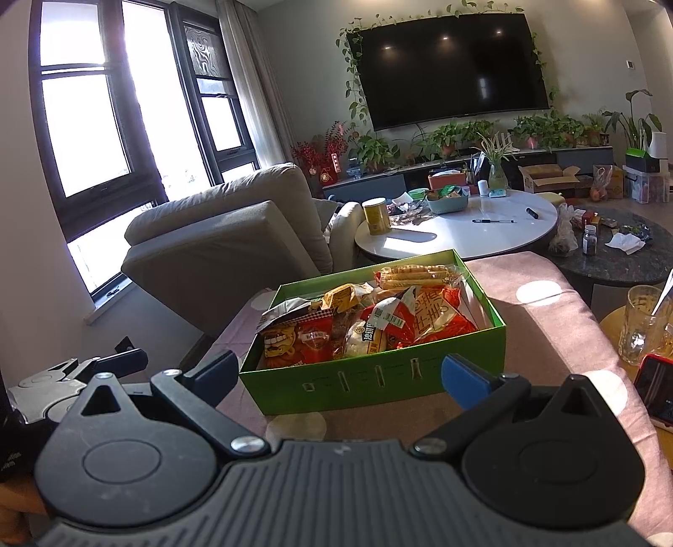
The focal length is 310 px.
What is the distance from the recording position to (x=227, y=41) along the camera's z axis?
1853 mm

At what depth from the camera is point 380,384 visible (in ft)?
0.969

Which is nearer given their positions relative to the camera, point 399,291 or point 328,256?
point 399,291

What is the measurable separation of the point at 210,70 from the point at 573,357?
8.588 ft

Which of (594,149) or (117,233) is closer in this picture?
(117,233)

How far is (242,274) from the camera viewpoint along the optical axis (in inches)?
30.06

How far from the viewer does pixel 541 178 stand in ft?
5.989

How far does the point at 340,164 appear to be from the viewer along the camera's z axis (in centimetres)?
249.8

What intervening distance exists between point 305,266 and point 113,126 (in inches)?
50.25

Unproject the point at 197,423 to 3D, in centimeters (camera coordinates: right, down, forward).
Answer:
(-3.3, 3.3, 6.1)

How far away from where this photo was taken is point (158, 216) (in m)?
0.755

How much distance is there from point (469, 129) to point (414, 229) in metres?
1.668

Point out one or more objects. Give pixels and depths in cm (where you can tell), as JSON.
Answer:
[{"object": "green cardboard box", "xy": [379, 381], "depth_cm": 29.3}, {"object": "red phone", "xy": [656, 387]}, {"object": "glass", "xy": [644, 324]}, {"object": "dark low table", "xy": [620, 256]}]

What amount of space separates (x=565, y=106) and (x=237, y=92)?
2.830m

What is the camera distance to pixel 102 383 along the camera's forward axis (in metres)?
0.068

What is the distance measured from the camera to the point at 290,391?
0.310 meters

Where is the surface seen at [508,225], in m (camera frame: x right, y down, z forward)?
(0.525, -0.167, 0.866)

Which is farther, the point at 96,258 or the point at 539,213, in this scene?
the point at 96,258
